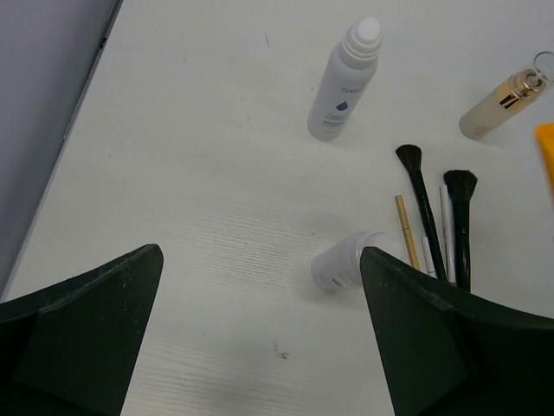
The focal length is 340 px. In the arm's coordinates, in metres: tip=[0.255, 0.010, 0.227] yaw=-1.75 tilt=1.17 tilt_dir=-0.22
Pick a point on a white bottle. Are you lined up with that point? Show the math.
White bottle: pixel (342, 260)
Spot straight below the gripper: (248, 288)
Error right in the picture ≈ 0.068 m
Error up in the picture ≈ 0.013 m
Picture right, in the arm's axes = (cos(yaw), sin(yaw)) = (cos(-1.75), sin(-1.75)) = (-0.178, -0.984)
Picture up, in the arm's axes = (-sin(yaw), cos(yaw)) = (0.984, -0.178)
Move = error right × picture right + error up × picture up = 0.068 × (-0.178, -0.984) + 0.013 × (0.984, -0.178) = (0.001, -0.069) m
Goal = tip + move = (0.255, 0.010) + (0.001, -0.069) = (0.256, -0.059) m
Length of the move = √(0.001² + (-0.069)²) = 0.069 m
Lined up (within 0.02 m)? 0.069 ≥ 0.02, so no
